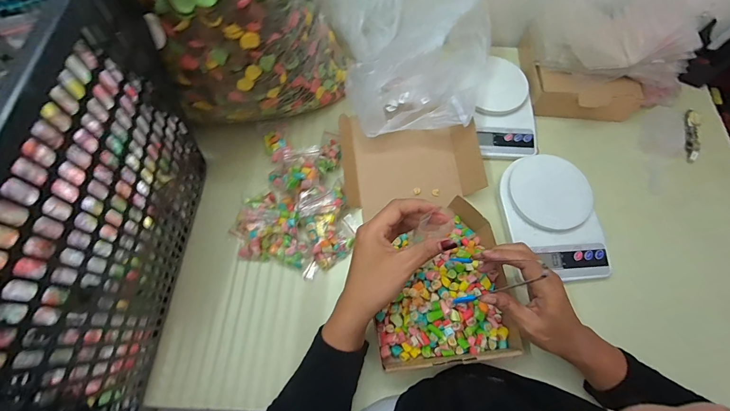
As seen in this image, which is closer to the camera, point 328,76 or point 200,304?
point 200,304

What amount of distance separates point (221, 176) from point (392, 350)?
348 mm

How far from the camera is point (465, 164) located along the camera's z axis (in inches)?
19.12

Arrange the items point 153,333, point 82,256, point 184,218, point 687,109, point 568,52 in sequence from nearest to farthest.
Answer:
point 82,256, point 153,333, point 184,218, point 568,52, point 687,109

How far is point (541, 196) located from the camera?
0.452 meters

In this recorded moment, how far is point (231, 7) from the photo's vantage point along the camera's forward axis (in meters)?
0.310

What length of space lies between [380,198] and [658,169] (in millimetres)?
438

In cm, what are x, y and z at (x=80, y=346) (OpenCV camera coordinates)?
(-21.5, 10.6, 24.7)

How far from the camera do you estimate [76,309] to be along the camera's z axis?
239 millimetres

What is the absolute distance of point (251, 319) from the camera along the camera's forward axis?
1.402 feet

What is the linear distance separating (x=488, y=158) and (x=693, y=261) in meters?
0.344

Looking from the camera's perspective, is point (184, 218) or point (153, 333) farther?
point (184, 218)

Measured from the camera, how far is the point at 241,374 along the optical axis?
40.2 cm

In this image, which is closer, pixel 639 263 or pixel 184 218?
pixel 184 218

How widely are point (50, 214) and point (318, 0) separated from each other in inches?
14.58

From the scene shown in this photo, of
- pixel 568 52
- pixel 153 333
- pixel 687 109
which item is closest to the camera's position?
pixel 153 333

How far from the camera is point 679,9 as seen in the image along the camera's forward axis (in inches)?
17.10

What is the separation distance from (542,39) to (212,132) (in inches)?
20.83

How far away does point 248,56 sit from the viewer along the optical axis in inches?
14.21

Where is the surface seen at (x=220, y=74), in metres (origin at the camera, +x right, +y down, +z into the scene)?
(-0.164, -0.149, 0.371)

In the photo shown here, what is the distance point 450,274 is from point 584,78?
358 millimetres

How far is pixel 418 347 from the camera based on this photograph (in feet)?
1.293

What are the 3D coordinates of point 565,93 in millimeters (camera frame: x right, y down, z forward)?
(299, -167, 486)
